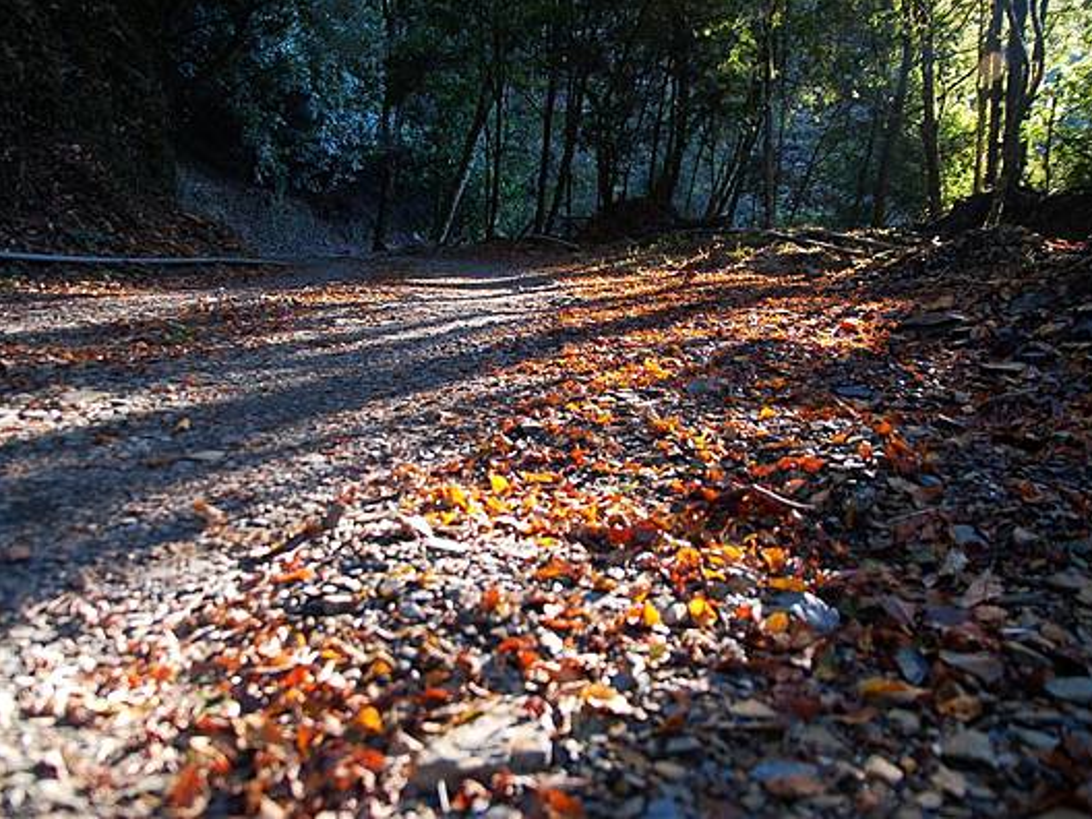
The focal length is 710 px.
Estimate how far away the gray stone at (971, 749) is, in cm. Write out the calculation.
Edge pixels: (938, 743), (996, 753)
True size ≈ 13.7 cm
Apparent size = √((996 − 938)² + (753 − 743)²) = 59 px
Distance = focal length × true size ÷ apparent size = 710 × 13.7 ÷ 59 = 164.9 cm
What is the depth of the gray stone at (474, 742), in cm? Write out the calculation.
Edge pixels: (419, 752), (554, 730)
True size ≈ 31.2 cm
Apparent size = √((554 − 419)² + (752 − 730)²) = 137 px
Distance = focal length × true size ÷ apparent size = 710 × 31.2 ÷ 137 = 161.7 cm
